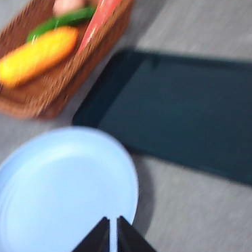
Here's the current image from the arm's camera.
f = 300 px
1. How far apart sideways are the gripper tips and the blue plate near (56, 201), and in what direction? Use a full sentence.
Measured sideways from the fingers, the position of the blue plate near (56, 201) is 6.8 cm left.
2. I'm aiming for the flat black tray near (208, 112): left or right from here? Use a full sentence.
Compared with the jaws, the flat black tray near (208, 112) is off to the right.
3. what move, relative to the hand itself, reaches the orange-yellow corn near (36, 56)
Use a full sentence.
In the end effector's own frame, reaching the orange-yellow corn near (36, 56) takes a move of 11.0 cm left, 4.1 cm up and 36.7 cm forward.
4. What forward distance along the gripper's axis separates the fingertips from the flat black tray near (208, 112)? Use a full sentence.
The along-axis distance from the fingertips to the flat black tray near (208, 112) works out to 24.4 cm.
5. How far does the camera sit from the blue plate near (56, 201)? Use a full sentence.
Judging by eye, the blue plate near (56, 201) is 36.9 cm from the camera.
